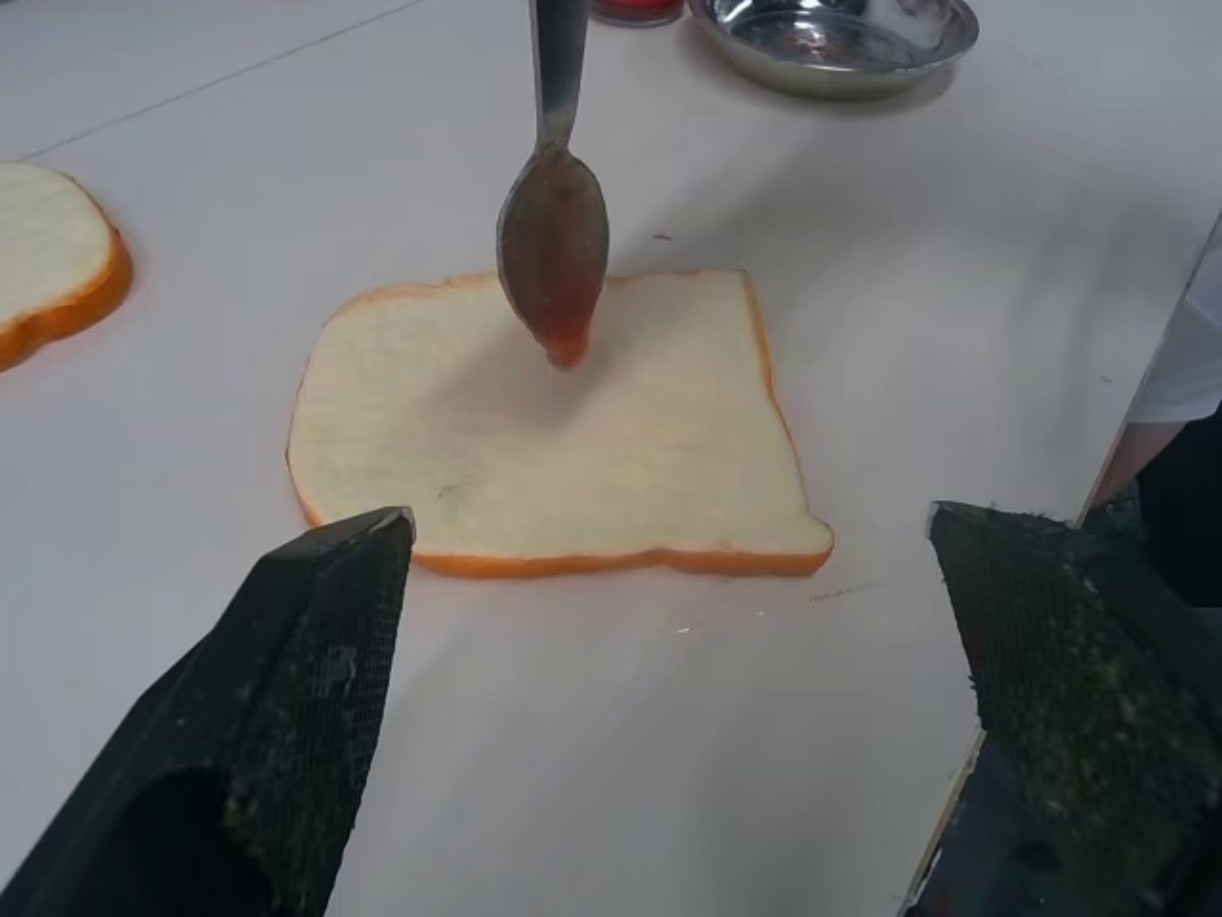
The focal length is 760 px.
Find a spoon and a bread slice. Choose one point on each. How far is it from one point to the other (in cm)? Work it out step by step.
Spoon: pixel (554, 211), depth ≈ 15.8 cm
Bread slice: pixel (554, 432), depth ≈ 20.5 cm
Offset across the image ≈ 4.5 cm
Depth offset = 20.5 − 15.8 = 4.7 cm
Distance = √(offset across the image² + depth offset²) = √(4.5² + 4.7²) = 6.5 cm
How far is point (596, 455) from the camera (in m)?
0.201
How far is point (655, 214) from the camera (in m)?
0.286
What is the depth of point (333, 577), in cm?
7.6
